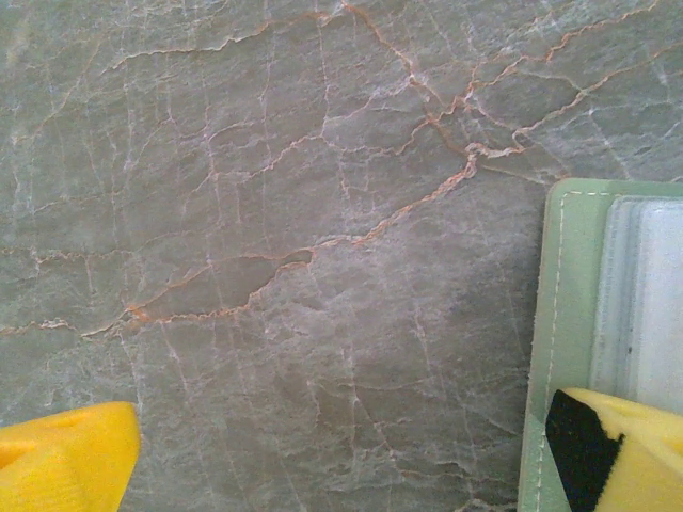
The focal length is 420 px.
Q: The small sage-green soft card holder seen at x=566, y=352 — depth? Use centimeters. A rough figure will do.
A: 10
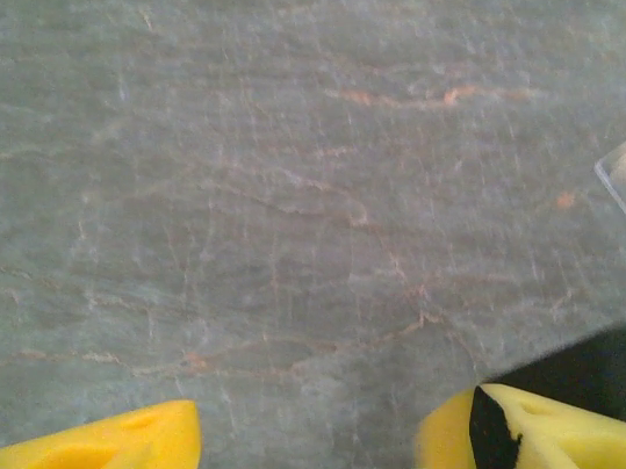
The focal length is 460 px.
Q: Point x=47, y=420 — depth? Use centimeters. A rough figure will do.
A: 19
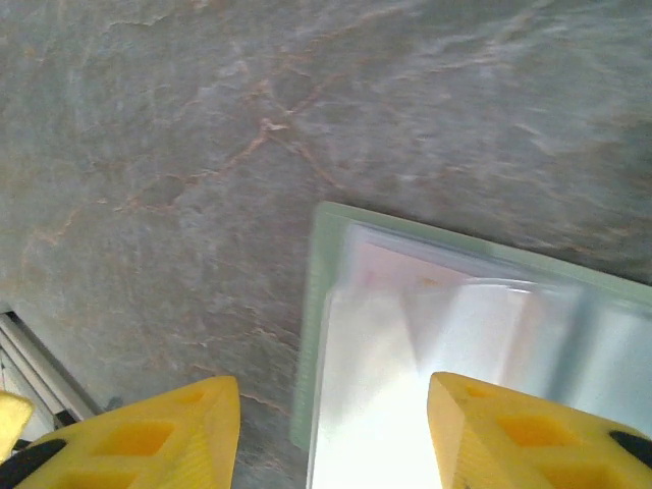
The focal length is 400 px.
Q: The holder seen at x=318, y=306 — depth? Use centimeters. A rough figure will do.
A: 16
